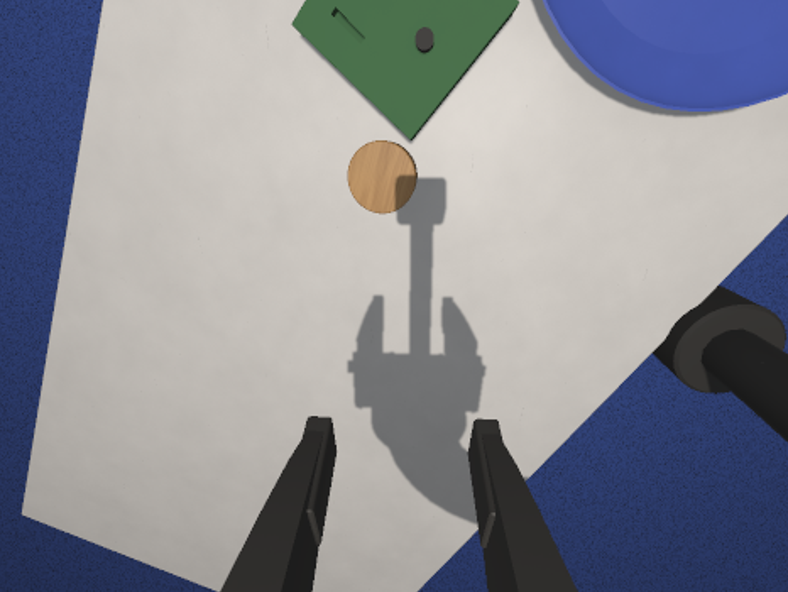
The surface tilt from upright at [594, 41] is 64°.
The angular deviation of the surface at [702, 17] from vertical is 90°.
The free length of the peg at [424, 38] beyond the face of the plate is 1 cm.
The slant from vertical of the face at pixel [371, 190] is 90°.
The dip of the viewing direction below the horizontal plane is 69°.
